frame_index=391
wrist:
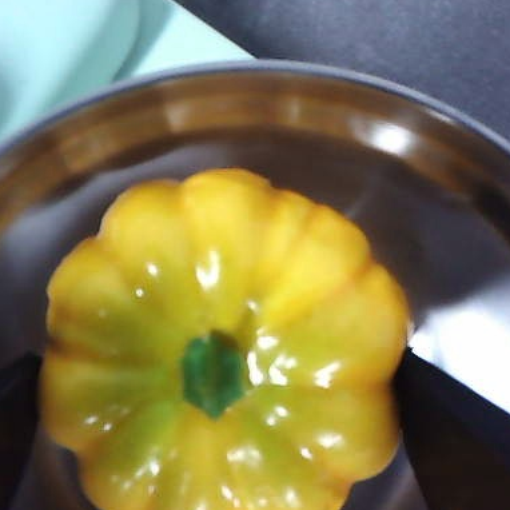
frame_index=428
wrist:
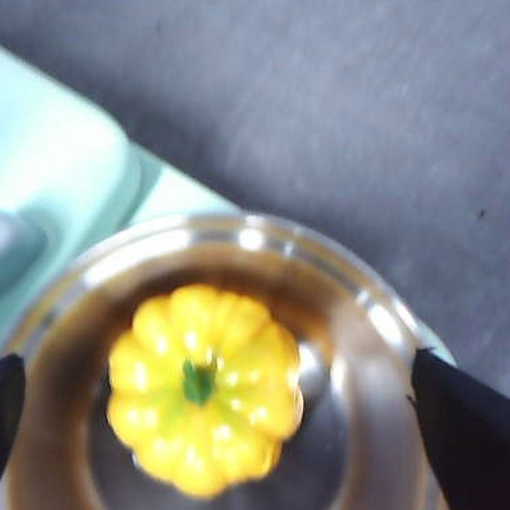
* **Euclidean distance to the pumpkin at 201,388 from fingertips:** 0.108m
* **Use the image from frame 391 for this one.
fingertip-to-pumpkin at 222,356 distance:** 0.025m
